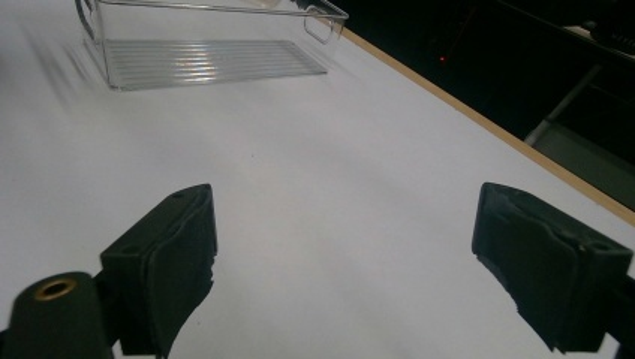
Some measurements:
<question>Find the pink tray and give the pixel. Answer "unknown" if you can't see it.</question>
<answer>unknown</answer>
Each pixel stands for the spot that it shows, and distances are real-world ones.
<question>Please determine how far apart the point at (562,154) and the point at (253,187) are.</question>
<answer>1.657m</answer>
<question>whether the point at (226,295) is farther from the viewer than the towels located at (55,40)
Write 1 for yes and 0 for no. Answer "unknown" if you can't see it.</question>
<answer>unknown</answer>
